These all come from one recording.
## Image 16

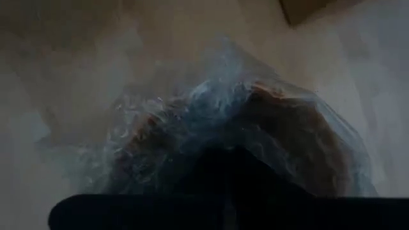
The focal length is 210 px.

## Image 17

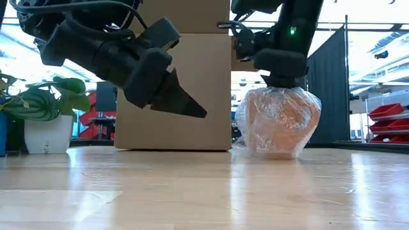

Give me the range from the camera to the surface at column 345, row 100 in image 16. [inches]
About 7.5 inches.
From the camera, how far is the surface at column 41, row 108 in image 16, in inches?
Looks like 5.2 inches.
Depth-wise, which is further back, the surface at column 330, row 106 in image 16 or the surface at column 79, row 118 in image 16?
The surface at column 330, row 106 in image 16 is the farther one.
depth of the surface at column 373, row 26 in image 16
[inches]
It's roughly 7.7 inches from the lens.
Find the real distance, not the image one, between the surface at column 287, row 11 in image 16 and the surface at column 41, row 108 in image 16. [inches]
The distance is about 7.7 inches.
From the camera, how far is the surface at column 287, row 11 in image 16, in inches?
The depth is 6.7 inches.
